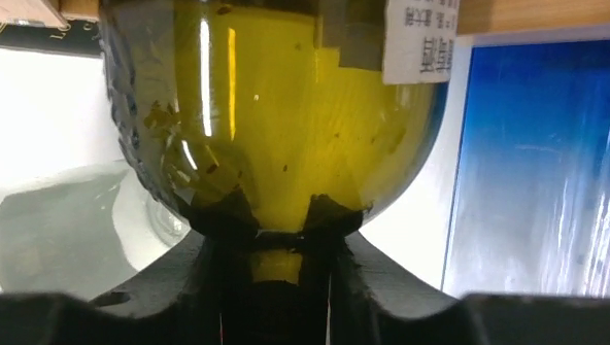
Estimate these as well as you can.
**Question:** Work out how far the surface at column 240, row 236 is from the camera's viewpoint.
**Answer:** roughly 93 millimetres

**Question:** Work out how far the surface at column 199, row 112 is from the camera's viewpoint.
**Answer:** roughly 81 millimetres

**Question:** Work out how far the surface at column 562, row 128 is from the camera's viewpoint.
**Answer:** roughly 211 millimetres

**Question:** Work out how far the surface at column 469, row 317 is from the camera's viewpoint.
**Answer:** roughly 34 millimetres

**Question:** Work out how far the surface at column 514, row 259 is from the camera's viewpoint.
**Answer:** roughly 229 millimetres

